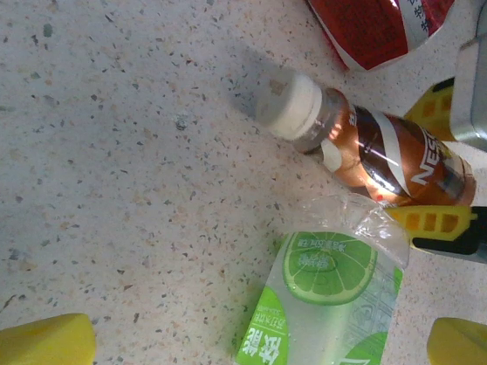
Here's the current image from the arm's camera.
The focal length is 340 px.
Moving right, would the gripper be retreating from the bottle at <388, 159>? (Y/N)

N.

Left or right: which lateral move takes the gripper toward the white cap at <289, 102>?

right

left or right: which way does the green lime label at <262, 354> go to reach the bottle?

right

To be placed on the white cap at <289, 102>, does the bottle have to go down or up in the frame?

up

The white cap at <289, 102> is the goal: which vertical direction on screen gets the green lime label there?

up

